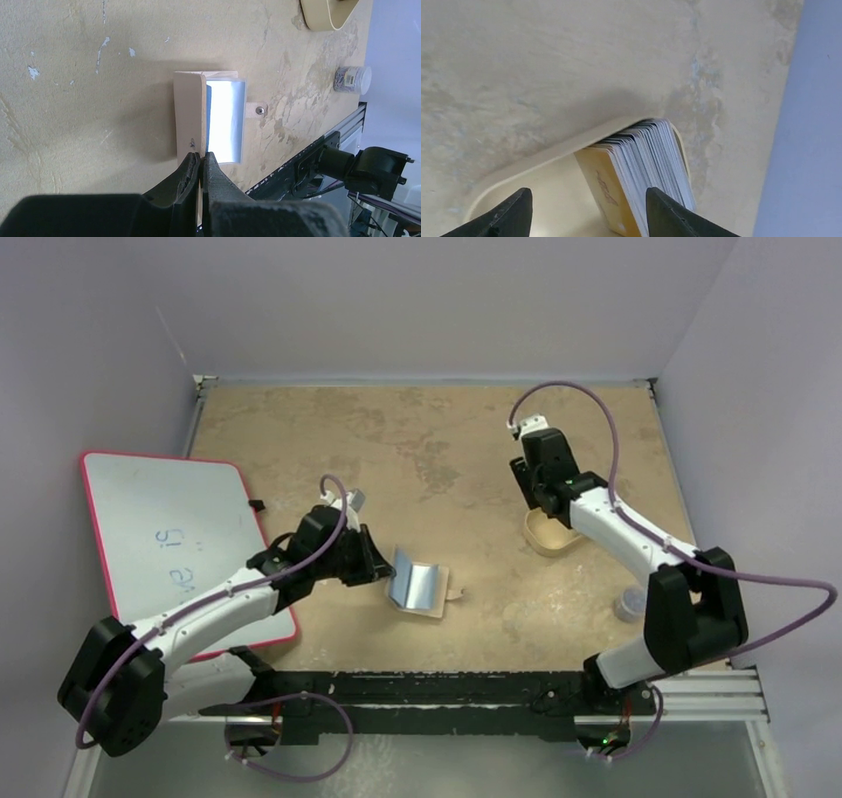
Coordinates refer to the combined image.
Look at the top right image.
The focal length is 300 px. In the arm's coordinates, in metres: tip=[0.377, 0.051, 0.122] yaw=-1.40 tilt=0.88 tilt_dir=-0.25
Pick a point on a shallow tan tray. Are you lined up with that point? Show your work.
Shallow tan tray: at (555, 220)
Going straight down, the gripper lands at: (539, 170)
Offset right in the image ≈ 0.021 m
Offset up in the image ≈ -0.049 m
Image right, in the arm's axes = (cos(yaw), sin(yaw)) = (cos(-1.40), sin(-1.40)) = (0.170, -0.985)
Image up, in the arm's axes = (-sin(yaw), cos(yaw)) = (0.985, 0.170)
Move = offset right × image right + offset up × image up = 0.021 × (0.170, -0.985) + (-0.049) × (0.985, 0.170) = (-0.045, -0.029) m
New position = tip + move = (0.377, 0.051) + (-0.045, -0.029) = (0.332, 0.022) m
Distance to move = √((-0.045)² + (-0.029)²) = 0.054 m
Lined up (within 0.02 m)? 0.054 ≥ 0.02, so no
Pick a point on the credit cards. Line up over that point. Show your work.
Credit cards: at (638, 177)
Going straight down, the gripper lands at: (539, 170)
Offset right in the image ≈ 0.066 m
Offset up in the image ≈ -0.005 m
Image right, in the arm's axes = (cos(yaw), sin(yaw)) = (cos(-1.40), sin(-1.40)) = (0.170, -0.985)
Image up, in the arm's axes = (-sin(yaw), cos(yaw)) = (0.985, 0.170)
Move = offset right × image right + offset up × image up = 0.066 × (0.170, -0.985) + (-0.005) × (0.985, 0.170) = (0.006, -0.066) m
New position = tip + move = (0.377, 0.051) + (0.006, -0.066) = (0.383, -0.015) m
Distance to move = √(0.006² + (-0.066)²) = 0.066 m
Already lined up (within 0.02 m)? 0.066 ≥ 0.02, so no
